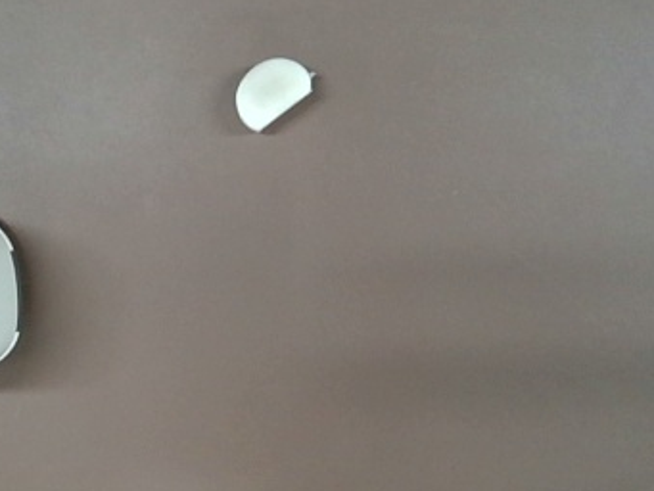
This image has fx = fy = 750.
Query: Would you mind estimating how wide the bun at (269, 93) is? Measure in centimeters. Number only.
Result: 4.5
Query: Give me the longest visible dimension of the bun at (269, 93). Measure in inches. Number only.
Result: 2.5
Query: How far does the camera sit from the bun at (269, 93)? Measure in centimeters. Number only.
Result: 58.5
